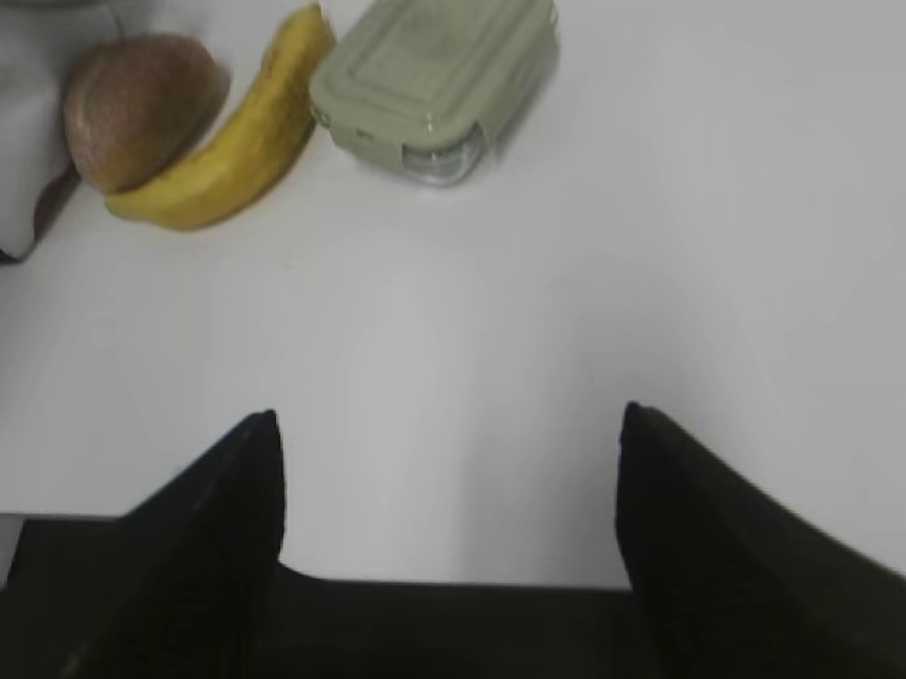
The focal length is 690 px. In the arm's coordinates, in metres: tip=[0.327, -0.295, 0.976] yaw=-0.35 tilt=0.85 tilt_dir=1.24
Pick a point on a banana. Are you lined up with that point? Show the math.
Banana: at (259, 142)
Where the gripper would land, going straight down: (454, 559)
Error right in the picture ~ -0.107 m
Error up in the picture ~ 0.227 m
Picture right, in the arm's axes = (cos(yaw), sin(yaw)) = (cos(-0.35), sin(-0.35)) = (0.939, -0.343)
Picture up, in the arm's axes = (-sin(yaw), cos(yaw)) = (0.343, 0.939)
Move = error right * picture right + error up * picture up = -0.107 * (0.939, -0.343) + 0.227 * (0.343, 0.939) = (-0.023, 0.250) m
Target = tip + move = (0.327, -0.295) + (-0.023, 0.250) = (0.304, -0.045) m
Length of the move = sqrt((-0.023)**2 + 0.250**2) = 0.251 m
Lined up (within 0.02 m)? 0.251 >= 0.02, so no
